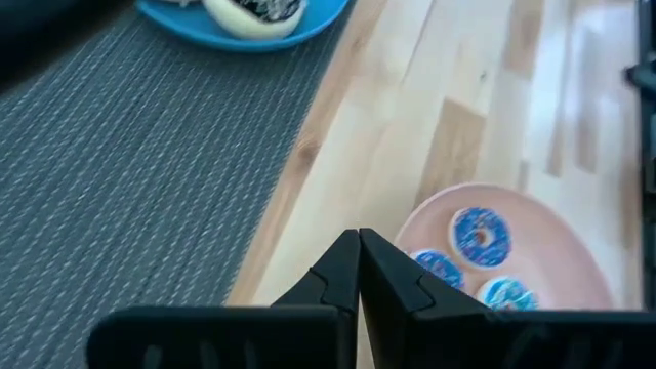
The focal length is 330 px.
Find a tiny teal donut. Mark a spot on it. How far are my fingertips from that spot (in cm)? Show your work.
Where the fingertips would meet: at (361, 246), depth: about 11.0 cm
Tiny teal donut: at (479, 234), depth: about 25.1 cm
Forward = object depth - fingertip depth = 25.1 - 11.0 = 14.1 cm
Right of the fingertips: about 10.3 cm
Down from the fingertips: about 1.6 cm
Total distance = sqrt(forward^2 + right^2 + down^2) = sqrt(14.1^2 + 10.3^2 + 1.6^2) = 17.5 cm
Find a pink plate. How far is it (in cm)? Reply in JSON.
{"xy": [549, 261], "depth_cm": 27.1}
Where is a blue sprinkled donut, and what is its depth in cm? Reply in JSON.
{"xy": [504, 293], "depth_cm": 23.8}
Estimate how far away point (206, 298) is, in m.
0.21
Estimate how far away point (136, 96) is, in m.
0.24
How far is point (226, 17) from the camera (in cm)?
23.4
